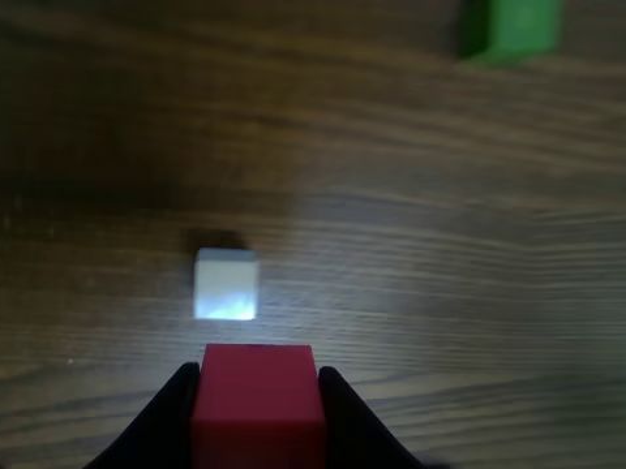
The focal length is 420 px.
How far back from the lens is the green cube @ <510, 26>?
(A) 37.5 centimetres
(B) 8.2 centimetres
(C) 17.5 centimetres
(D) 3.8 centimetres
Answer: C
How wide is the white cube @ <224, 283>, so I know how far to open the claw?
(A) 7.3 centimetres
(B) 2.8 centimetres
(C) 4.6 centimetres
Answer: B
Estimate, in the real 3D scene, the distance from the green cube @ <510, 26> to the red cube @ <254, 390>.
(A) 27.6 centimetres
(B) 61.7 centimetres
(C) 18.4 centimetres
(D) 41.2 centimetres
Answer: C
